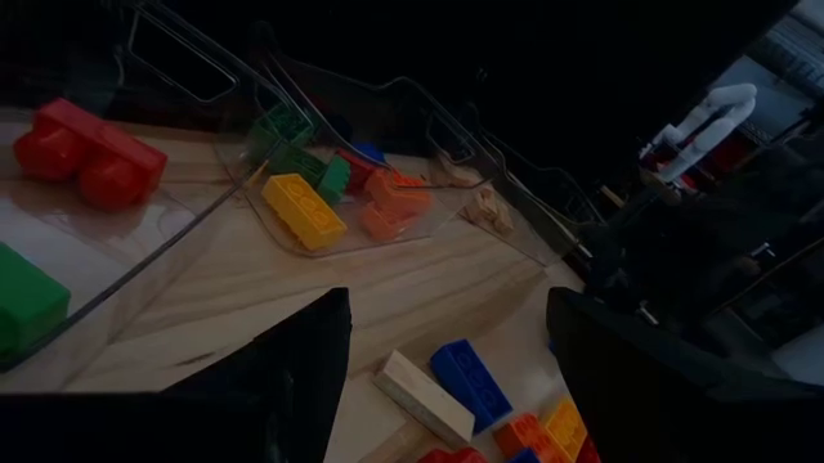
In this image, is the yellow brick at <304, 210> less than 40 cm from the tips of the fingers? Format: JSON
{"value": true}
